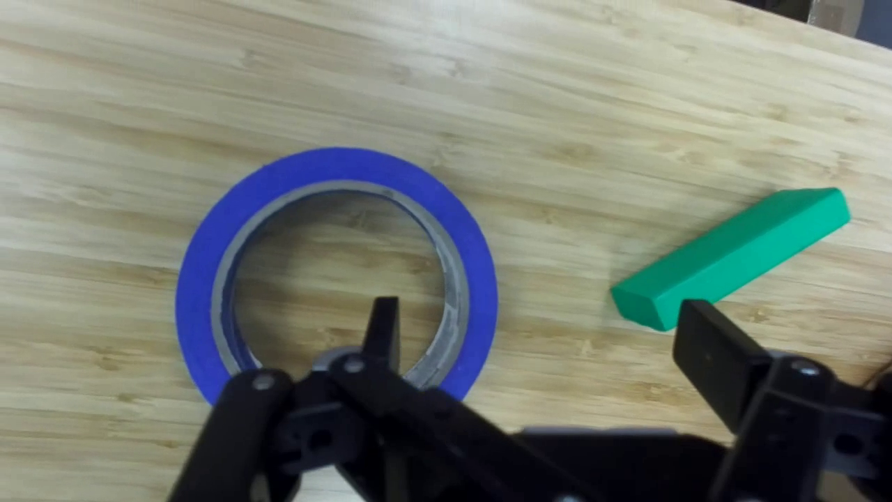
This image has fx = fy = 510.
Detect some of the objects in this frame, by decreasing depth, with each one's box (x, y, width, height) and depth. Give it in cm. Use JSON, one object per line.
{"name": "green block", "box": [611, 188, 239, 142], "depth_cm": 19.1}
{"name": "blue tape roll", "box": [176, 148, 322, 256], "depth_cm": 15.5}

